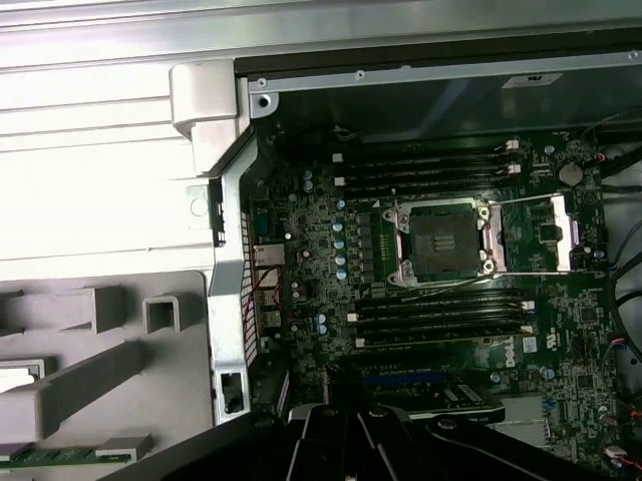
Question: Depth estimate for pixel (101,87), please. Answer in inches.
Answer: 14.6 in

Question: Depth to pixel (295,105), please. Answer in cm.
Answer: 22.9 cm

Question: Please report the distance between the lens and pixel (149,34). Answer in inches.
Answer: 14.6 in

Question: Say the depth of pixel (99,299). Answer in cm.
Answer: 33.2 cm

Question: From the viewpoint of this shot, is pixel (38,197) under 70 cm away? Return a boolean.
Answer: true

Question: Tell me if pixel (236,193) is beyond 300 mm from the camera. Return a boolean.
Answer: false

